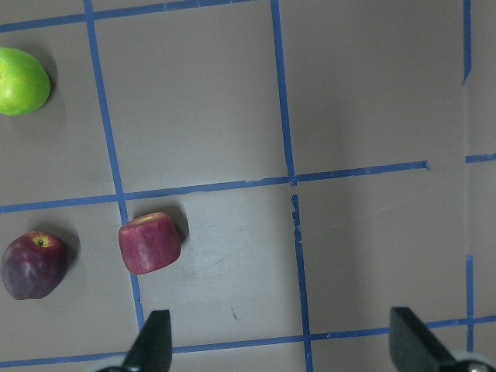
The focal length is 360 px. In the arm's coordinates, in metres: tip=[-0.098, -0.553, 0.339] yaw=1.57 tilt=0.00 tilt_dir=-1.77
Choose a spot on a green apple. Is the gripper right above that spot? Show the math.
Green apple: pixel (25, 81)
Going straight down, the gripper lands at: (262, 201)
Gap right in the picture ~ -0.279 m
Gap up in the picture ~ 0.157 m
Picture right, in the arm's axes = (cos(yaw), sin(yaw)) = (cos(1.57), sin(1.57)) = (0.001, 1.000)
Picture up, in the arm's axes = (-sin(yaw), cos(yaw)) = (-1.000, 0.001)
Move = gap right * picture right + gap up * picture up = -0.279 * (0.001, 1.000) + 0.157 * (-1.000, 0.001) = (-0.157, -0.279) m
Target = tip + move = (-0.098, -0.553) + (-0.157, -0.279) = (-0.255, -0.832) m
Distance to move = sqrt((-0.157)**2 + (-0.279)**2) = 0.320 m
Lined up (within 0.02 m)? 0.320 >= 0.02, so no
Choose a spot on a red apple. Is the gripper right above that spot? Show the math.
Red apple: pixel (149, 239)
Going straight down, the gripper lands at: (262, 201)
Gap right in the picture ~ -0.140 m
Gap up in the picture ~ -0.036 m
Picture right, in the arm's axes = (cos(yaw), sin(yaw)) = (cos(1.57), sin(1.57)) = (0.001, 1.000)
Picture up, in the arm's axes = (-sin(yaw), cos(yaw)) = (-1.000, 0.001)
Move = gap right * picture right + gap up * picture up = -0.140 * (0.001, 1.000) + (-0.036) * (-1.000, 0.001) = (0.036, -0.140) m
Target = tip + move = (-0.098, -0.553) + (0.036, -0.140) = (-0.062, -0.693) m
Distance to move = sqrt(0.036**2 + (-0.140)**2) = 0.145 m
Lined up (within 0.02 m)? 0.145 >= 0.02, so no
